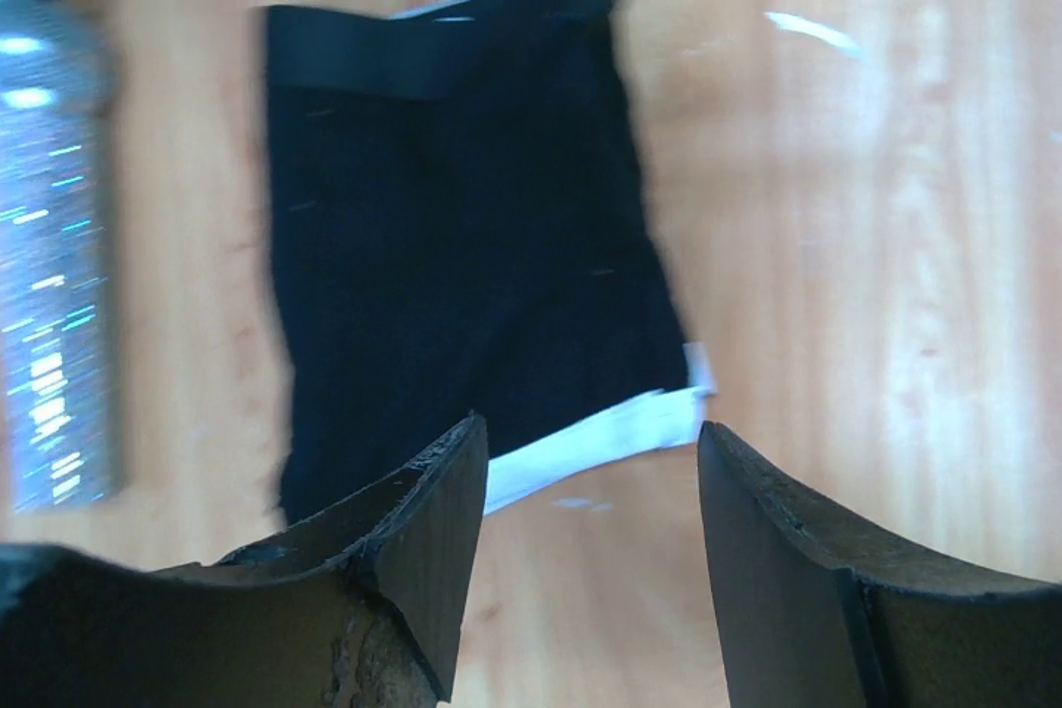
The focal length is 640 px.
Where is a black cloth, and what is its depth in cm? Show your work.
Location: (471, 294)
Endpoints: (272, 265), (655, 249)
Span in pixels = √((655 − 272)² + (265 − 249)²) = 383 px
Physical span ≈ 15.5 cm
Depth = focal length × physical span ÷ span in pixels = 640 × 15.5 ÷ 383 = 25.9 cm
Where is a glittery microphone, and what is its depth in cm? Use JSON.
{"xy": [37, 67], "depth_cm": 27.5}
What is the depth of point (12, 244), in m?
0.29
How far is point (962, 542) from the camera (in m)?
0.22
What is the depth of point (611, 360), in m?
0.23
